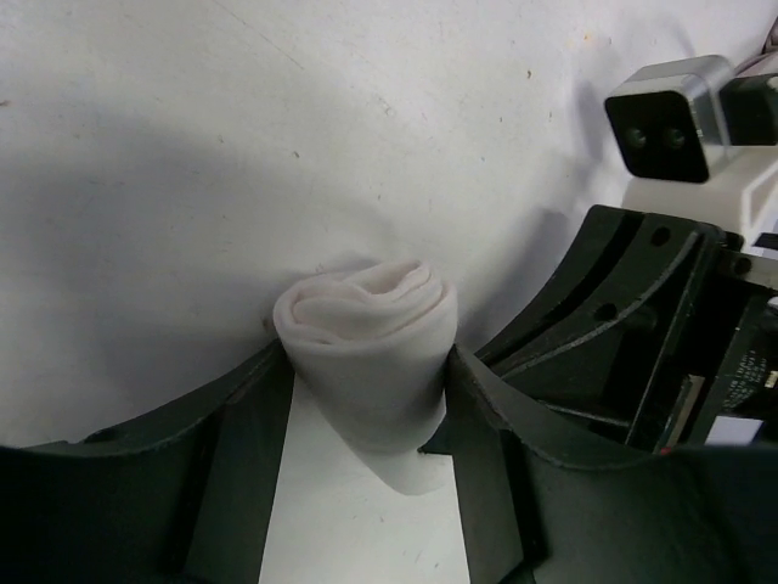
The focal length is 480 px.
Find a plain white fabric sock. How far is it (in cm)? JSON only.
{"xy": [366, 335], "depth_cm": 12.9}
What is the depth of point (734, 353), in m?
0.17
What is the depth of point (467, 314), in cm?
21.4
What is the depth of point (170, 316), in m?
0.12
